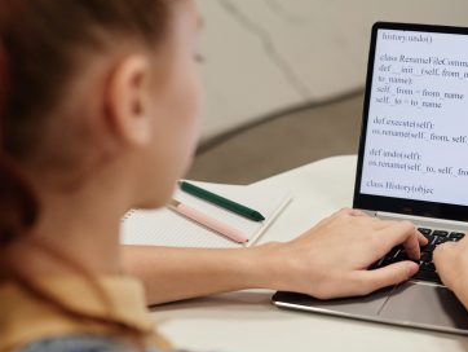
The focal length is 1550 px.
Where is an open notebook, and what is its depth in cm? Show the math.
Pixel: (197, 233)
Opposite edges: (122, 233), (290, 199)
Span in the image = sqrt((290 - 122)^2 + (233 - 199)^2) = 171 px
True span: about 18.2 cm
Depth = focal length * true span / span in the image = 1550 * 18.2 / 171 = 165.0 cm
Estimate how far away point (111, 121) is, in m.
1.111
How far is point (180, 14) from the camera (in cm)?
116.8
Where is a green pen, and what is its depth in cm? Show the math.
Pixel: (221, 201)
Opposite edges: (179, 183), (263, 219)
Span in the image = sqrt((263 - 179)^2 + (219 - 183)^2) = 91 px
True span: about 9.9 cm
Depth = focal length * true span / span in the image = 1550 * 9.9 / 91 = 168.6 cm
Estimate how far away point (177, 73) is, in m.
1.174
